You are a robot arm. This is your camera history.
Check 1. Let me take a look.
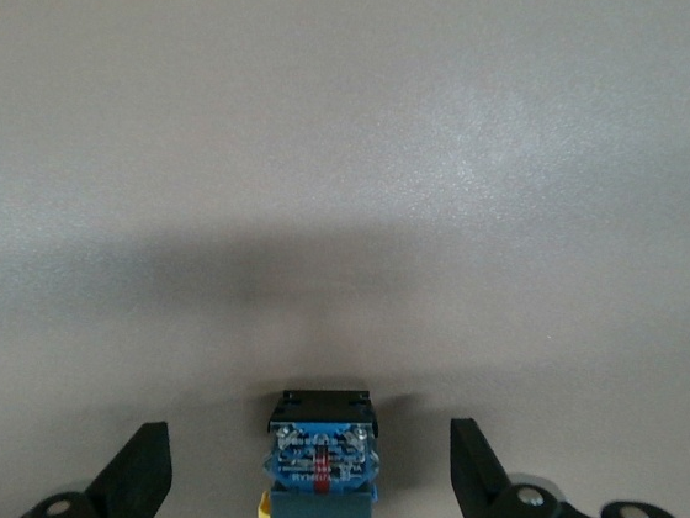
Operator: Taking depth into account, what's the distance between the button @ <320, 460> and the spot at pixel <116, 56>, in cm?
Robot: 15.3 cm.
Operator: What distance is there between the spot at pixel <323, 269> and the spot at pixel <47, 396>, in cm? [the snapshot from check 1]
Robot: 11.5 cm.
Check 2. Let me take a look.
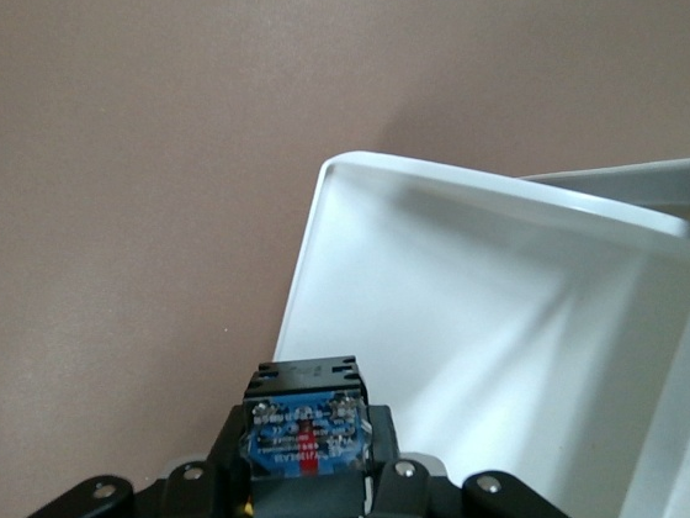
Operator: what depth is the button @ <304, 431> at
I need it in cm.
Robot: 13.0 cm.
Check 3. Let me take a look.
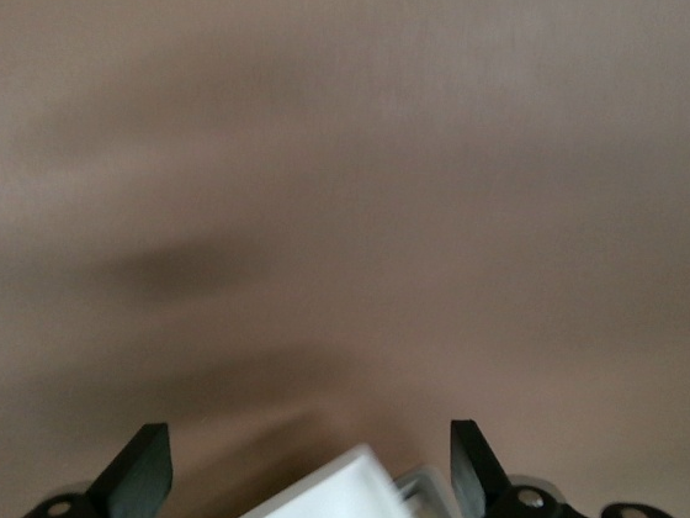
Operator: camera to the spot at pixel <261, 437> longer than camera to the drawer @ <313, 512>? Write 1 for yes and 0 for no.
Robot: 1
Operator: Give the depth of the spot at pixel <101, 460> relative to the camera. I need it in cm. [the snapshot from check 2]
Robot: 25.2 cm.
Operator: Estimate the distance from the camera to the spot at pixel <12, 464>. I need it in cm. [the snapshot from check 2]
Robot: 24.7 cm.
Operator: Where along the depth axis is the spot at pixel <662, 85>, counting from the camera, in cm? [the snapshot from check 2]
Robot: 25.9 cm.
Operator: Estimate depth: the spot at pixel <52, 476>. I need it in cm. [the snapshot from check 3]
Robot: 30.3 cm.
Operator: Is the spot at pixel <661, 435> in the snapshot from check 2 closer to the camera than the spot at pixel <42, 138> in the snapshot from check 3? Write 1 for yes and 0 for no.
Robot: 1
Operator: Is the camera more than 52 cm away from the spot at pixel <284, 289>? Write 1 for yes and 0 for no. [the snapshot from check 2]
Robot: 0
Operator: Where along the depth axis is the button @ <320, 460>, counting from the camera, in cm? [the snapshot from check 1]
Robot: 14.7 cm.
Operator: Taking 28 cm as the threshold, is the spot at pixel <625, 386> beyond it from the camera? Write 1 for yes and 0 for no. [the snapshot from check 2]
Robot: 0
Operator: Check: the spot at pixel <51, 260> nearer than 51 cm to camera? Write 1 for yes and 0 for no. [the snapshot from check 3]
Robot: 1
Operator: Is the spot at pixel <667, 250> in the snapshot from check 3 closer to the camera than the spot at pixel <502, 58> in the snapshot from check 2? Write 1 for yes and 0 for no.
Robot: 0
